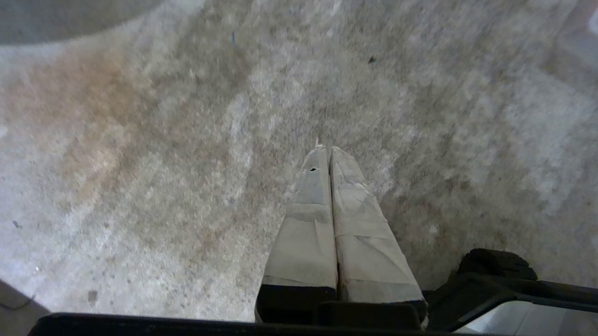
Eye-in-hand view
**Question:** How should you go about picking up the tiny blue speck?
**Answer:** Pinch it gently with just your fingertips, because it looks very small and thin.

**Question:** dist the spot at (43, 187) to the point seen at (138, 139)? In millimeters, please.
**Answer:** about 197mm

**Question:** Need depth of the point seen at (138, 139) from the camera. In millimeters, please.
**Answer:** about 549mm

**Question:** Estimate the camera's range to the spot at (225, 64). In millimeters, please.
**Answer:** about 544mm

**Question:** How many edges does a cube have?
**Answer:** 12 edges

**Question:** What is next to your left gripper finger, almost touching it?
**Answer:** Your right gripper finger

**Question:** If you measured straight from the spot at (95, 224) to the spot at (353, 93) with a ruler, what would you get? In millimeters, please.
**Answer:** about 528mm

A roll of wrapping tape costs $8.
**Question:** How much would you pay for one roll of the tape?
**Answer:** $8

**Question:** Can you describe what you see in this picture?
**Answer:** Two pale, wrapped gripper fingers with black bases point over a mottled greyish surface with a few small specks on it.

